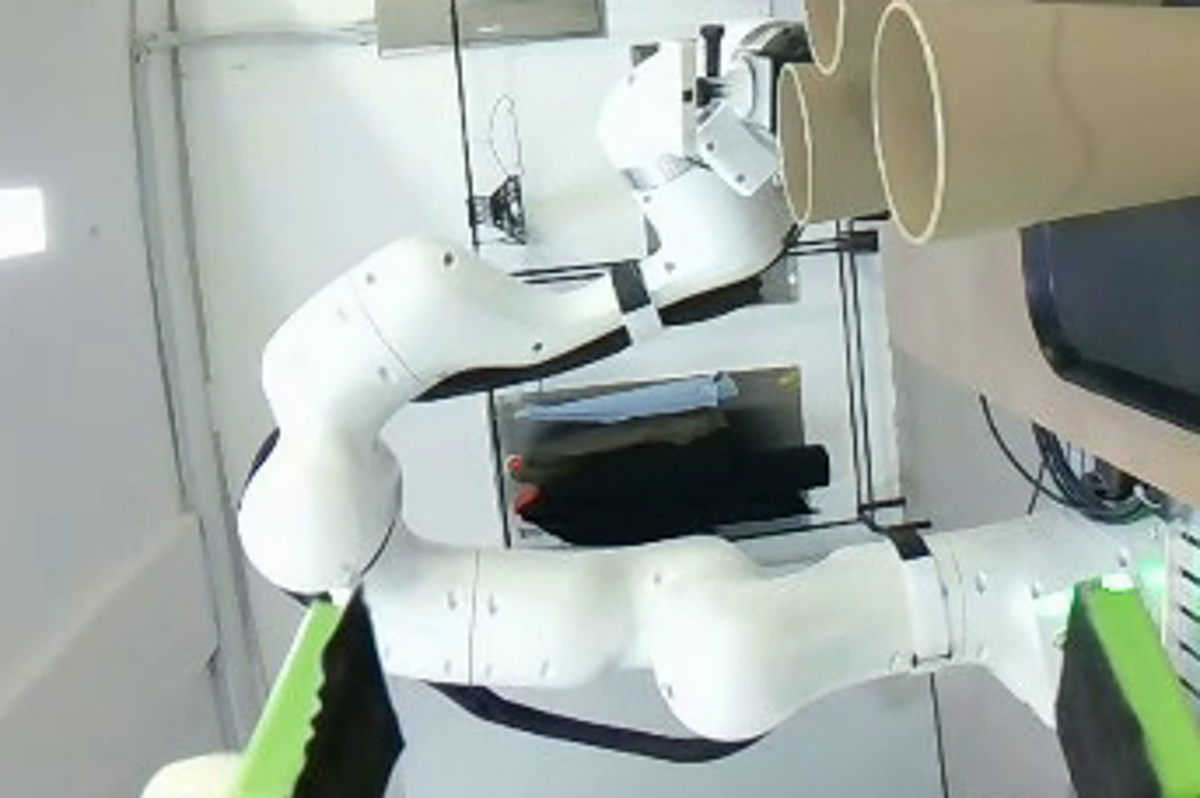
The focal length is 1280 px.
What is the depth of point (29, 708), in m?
2.895
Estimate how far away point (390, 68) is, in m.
4.552
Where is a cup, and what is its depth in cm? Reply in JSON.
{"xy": [1019, 110], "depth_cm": 40.4}
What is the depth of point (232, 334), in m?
4.527
